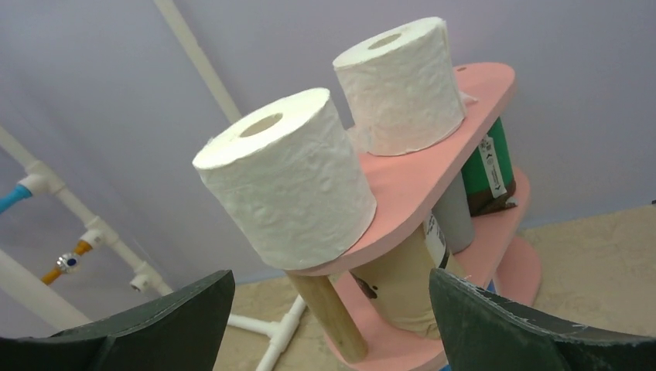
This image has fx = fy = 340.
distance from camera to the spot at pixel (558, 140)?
About 57.1 cm from the camera.
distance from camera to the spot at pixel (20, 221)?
About 66.0 cm from the camera.
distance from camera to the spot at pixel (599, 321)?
About 47.4 cm from the camera.
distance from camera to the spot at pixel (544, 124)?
About 55.9 cm from the camera.
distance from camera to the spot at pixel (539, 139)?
About 57.4 cm from the camera.
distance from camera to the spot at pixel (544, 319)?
About 8.1 cm from the camera.
